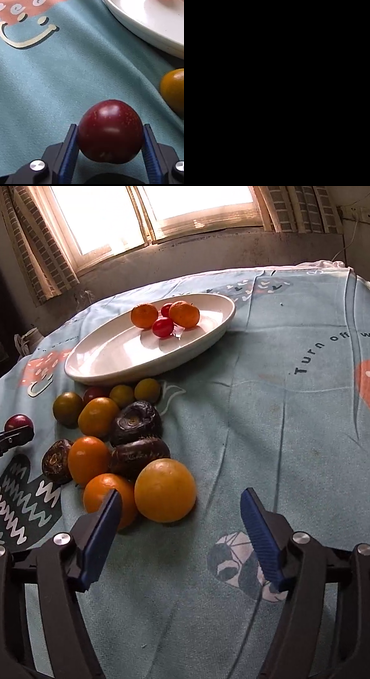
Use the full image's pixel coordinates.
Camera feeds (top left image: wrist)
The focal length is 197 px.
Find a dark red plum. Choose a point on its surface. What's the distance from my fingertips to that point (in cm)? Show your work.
Where the fingertips would meet: at (108, 129), depth ≈ 13.1 cm
Dark red plum: at (110, 131), depth ≈ 9.8 cm
Ahead = object depth - fingertip depth = 9.8 - 13.1 = -3.3 cm
Right of the fingertips ≈ 0.1 cm
Down from the fingertips ≈ -0.8 cm
Total distance = sqrt(ahead^2 + right^2 + down^2) = sqrt((-3.3)^2 + 0.1^2 + (-0.8)^2) = 3.4 cm
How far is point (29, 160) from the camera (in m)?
0.117
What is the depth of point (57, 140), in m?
0.130
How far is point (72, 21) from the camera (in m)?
0.210
